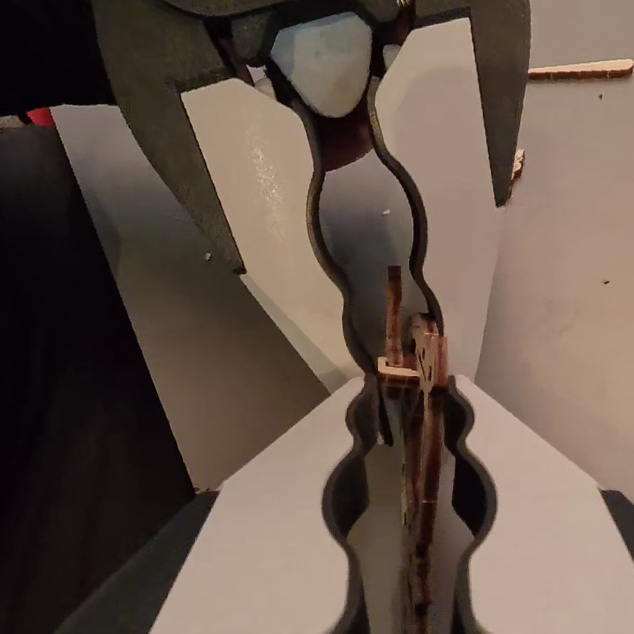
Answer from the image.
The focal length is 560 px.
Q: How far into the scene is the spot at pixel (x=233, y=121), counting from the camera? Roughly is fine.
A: Maybe 15 centimetres.
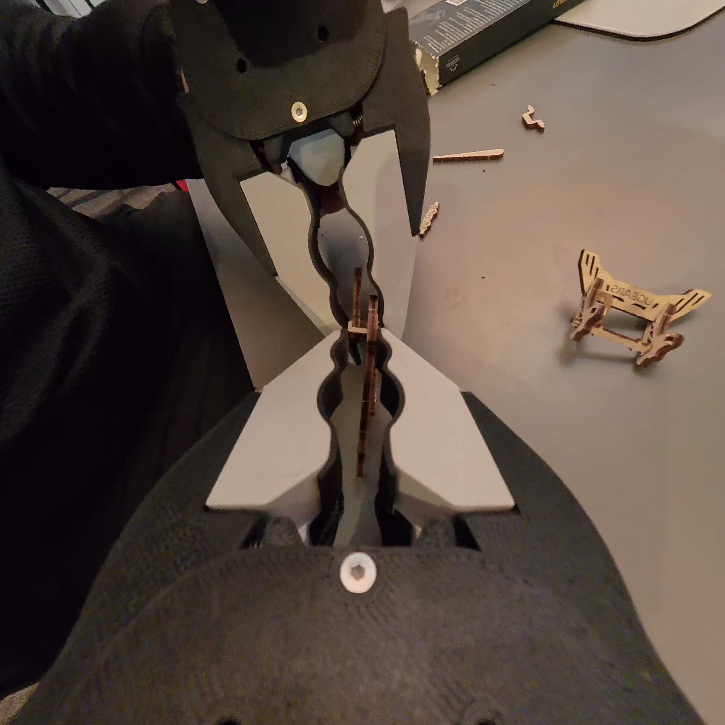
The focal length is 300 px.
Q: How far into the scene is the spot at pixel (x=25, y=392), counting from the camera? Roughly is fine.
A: Maybe 15 centimetres.
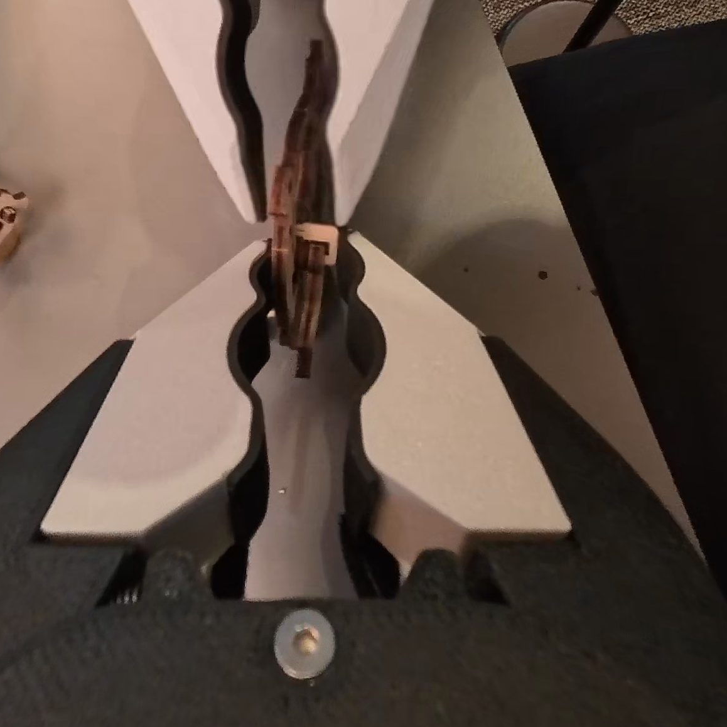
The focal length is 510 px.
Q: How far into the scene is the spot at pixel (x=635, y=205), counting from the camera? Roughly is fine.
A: Maybe 18 centimetres.
